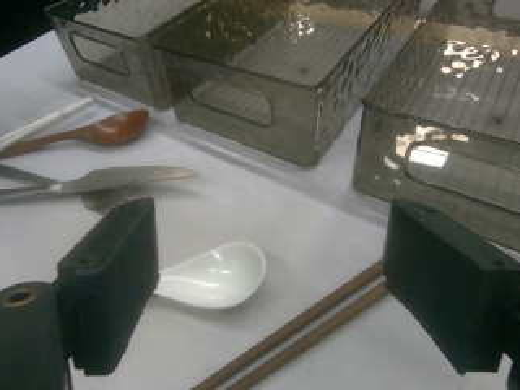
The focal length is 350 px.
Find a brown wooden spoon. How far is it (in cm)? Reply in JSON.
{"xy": [116, 130], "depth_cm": 32.4}
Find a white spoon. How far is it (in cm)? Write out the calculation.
Location: (213, 280)
Edges: (171, 298), (266, 260)
Apparent size = sqrt((266 - 171)**2 + (298 - 260)**2) = 102 px
Physical size ~ 6.5 cm
Distance = focal length * physical size / apparent size = 350 * 6.5 / 102 = 22.3 cm
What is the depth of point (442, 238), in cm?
7.7
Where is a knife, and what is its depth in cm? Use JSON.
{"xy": [101, 179], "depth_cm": 28.8}
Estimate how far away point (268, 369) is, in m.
0.190
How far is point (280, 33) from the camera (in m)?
0.438
